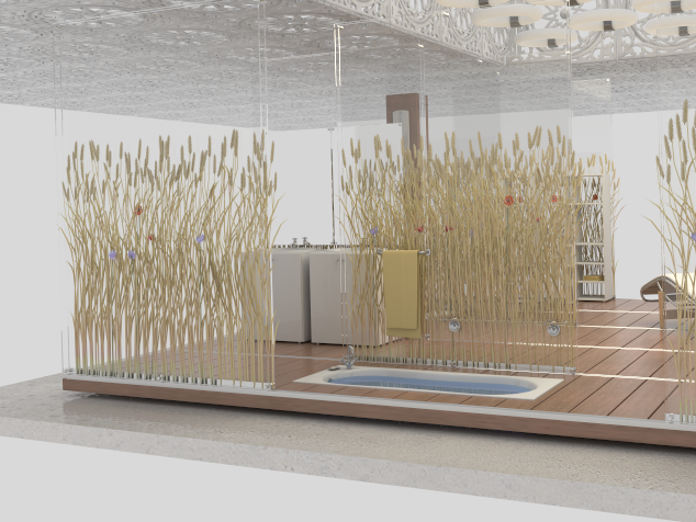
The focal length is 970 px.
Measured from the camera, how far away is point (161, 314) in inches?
267

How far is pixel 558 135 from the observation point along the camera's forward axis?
21.9 feet

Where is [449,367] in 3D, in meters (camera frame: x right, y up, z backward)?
(0.74, -0.78, -7.15)

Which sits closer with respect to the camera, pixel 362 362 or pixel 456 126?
pixel 456 126

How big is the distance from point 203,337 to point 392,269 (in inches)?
59.5

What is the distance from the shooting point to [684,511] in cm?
460

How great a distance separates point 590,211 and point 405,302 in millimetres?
5120

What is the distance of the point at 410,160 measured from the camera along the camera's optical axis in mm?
7209

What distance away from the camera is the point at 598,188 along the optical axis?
1154 centimetres

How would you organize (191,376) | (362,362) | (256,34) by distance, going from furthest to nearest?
(362,362) > (191,376) > (256,34)

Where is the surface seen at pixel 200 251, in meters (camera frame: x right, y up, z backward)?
(-1.00, 0.06, -6.61)

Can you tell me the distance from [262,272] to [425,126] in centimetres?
172

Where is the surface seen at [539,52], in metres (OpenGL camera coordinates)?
(1.33, 1.45, -6.70)

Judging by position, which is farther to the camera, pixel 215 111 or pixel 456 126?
pixel 456 126

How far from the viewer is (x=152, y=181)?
266 inches

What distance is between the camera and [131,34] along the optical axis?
6.77m

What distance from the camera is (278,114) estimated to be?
30.0 feet

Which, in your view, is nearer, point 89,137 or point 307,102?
point 89,137

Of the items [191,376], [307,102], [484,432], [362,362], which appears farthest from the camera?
[307,102]

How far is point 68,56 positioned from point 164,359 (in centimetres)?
232

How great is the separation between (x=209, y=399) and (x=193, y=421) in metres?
0.35

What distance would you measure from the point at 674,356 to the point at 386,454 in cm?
163

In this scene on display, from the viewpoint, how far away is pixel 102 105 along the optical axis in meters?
6.92
